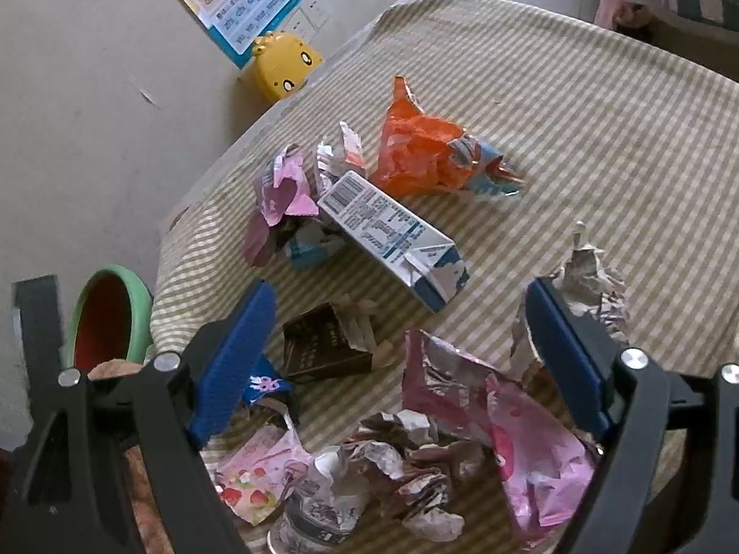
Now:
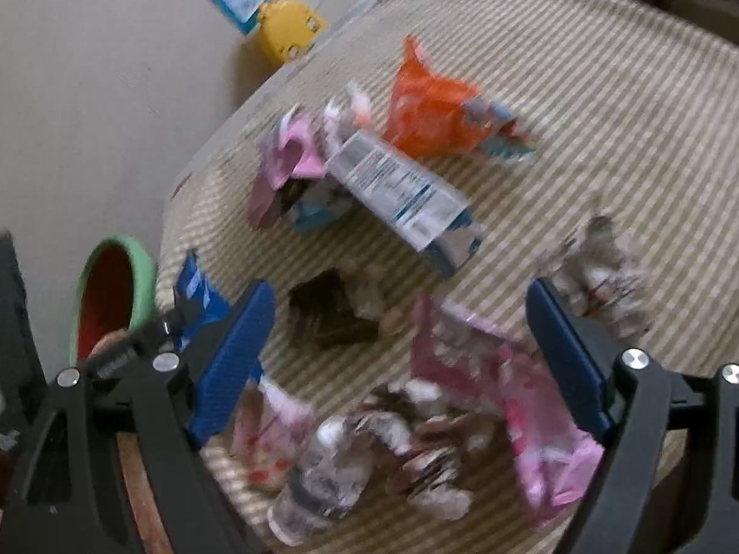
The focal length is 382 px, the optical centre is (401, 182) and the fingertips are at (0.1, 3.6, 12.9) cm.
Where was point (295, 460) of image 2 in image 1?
[293, 488]
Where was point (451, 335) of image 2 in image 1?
[442, 365]
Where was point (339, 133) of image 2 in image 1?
[332, 171]
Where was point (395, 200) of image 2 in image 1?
[385, 238]
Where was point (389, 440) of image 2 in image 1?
[384, 466]
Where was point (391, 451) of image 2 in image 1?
[386, 476]
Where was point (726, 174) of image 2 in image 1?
[710, 201]
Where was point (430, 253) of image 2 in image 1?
[419, 288]
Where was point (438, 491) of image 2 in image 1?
[432, 514]
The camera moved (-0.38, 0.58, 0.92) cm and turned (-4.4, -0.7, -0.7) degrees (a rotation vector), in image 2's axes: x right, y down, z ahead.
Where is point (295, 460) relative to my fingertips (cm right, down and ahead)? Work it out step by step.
Match in image 1: (293, 488)
Lens distortion: too large to triangulate
Depth by eye ≈ 19.1 cm
Right of the camera ≈ -6.9 cm
Down from the camera ≈ 18.0 cm
Offset = (right, down, depth) − fingertips = (-6.9, 18.0, 19.1) − (0.1, 3.6, 12.9) = (-7.0, 14.4, 6.2) cm
Is that point where the fingertips would close? no
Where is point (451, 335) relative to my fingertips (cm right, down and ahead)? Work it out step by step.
Match in image 1: (442, 365)
Lens distortion: too large to triangulate
Depth by eye ≈ 20.1 cm
Right of the camera ≈ 2.8 cm
Down from the camera ≈ 8.6 cm
Offset = (right, down, depth) − fingertips = (2.8, 8.6, 20.1) − (0.1, 3.6, 12.9) = (2.7, 5.0, 7.2) cm
Is that point where the fingertips would close? no
